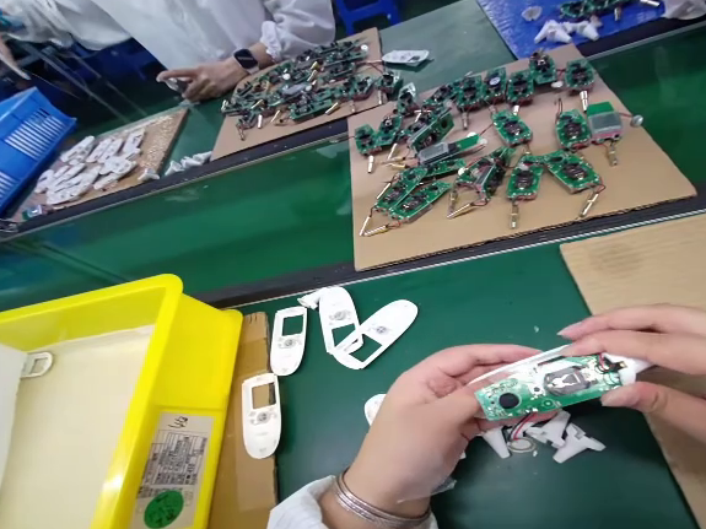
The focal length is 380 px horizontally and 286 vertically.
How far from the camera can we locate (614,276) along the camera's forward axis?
277 millimetres

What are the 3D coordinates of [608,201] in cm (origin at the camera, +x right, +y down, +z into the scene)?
(22.4, -7.5, 32.1)

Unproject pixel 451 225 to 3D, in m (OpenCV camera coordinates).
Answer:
(0.100, -0.050, 0.386)

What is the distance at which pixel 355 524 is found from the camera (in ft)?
0.576

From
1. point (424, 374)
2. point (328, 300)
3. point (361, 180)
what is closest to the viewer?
point (424, 374)

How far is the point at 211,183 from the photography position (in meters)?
1.076

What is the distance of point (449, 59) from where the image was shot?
648 millimetres

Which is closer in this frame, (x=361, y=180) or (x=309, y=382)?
(x=309, y=382)

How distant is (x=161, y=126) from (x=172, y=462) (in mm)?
934

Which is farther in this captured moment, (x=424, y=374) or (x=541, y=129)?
(x=541, y=129)

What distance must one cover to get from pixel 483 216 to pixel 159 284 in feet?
1.005

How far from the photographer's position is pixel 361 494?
0.178 meters

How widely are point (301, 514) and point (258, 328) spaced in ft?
0.852

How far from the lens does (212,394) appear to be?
346mm

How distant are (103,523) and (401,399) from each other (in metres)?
0.207

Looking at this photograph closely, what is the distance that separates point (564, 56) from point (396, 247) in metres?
0.387

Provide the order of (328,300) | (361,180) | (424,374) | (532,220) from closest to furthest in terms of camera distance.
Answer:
(424,374), (532,220), (328,300), (361,180)

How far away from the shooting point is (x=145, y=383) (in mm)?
296

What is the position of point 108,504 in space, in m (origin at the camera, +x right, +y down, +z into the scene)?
(-0.150, 0.196, 0.232)

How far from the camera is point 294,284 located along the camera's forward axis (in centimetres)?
44.3

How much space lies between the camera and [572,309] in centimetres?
28.3

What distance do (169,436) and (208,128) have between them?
97.2 centimetres
